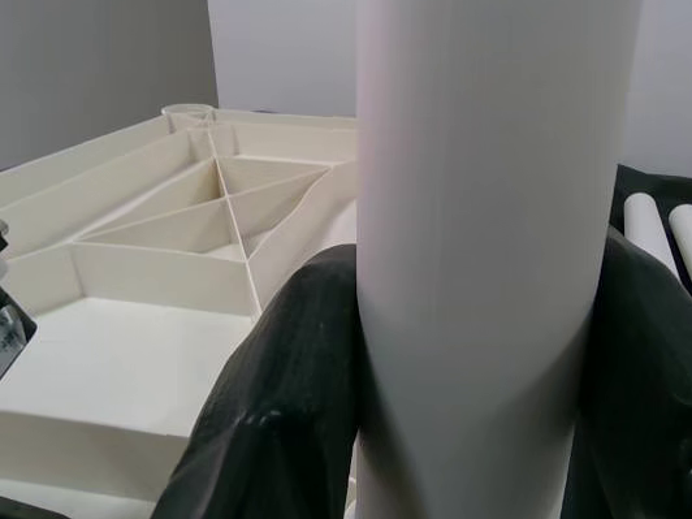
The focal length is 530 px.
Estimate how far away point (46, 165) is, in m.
0.38
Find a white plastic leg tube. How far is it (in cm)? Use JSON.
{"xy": [498, 9], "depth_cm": 5.5}
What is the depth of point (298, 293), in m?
0.07
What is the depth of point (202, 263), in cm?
26.2
